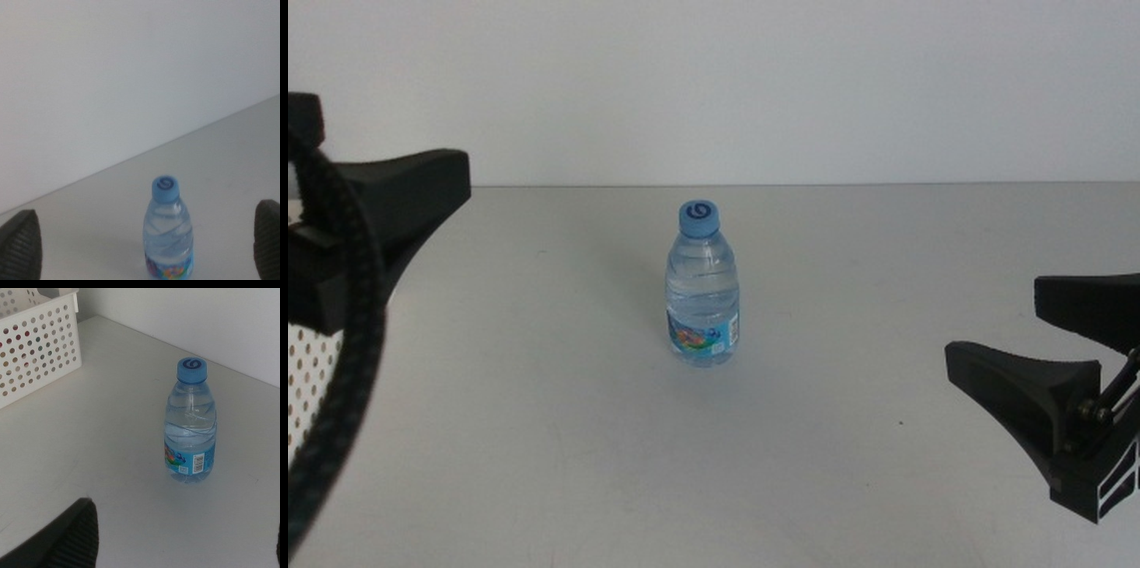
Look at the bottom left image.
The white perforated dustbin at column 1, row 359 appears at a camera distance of 55.0 centimetres.
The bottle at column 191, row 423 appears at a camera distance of 38.1 centimetres.
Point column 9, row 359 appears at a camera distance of 56.0 centimetres.
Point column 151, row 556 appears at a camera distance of 39.0 centimetres.
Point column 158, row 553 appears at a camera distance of 39.2 centimetres.
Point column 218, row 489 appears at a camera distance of 45.6 centimetres.
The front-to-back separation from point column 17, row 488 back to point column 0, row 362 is 7.3 centimetres.
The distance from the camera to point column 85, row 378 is 67.2 centimetres.
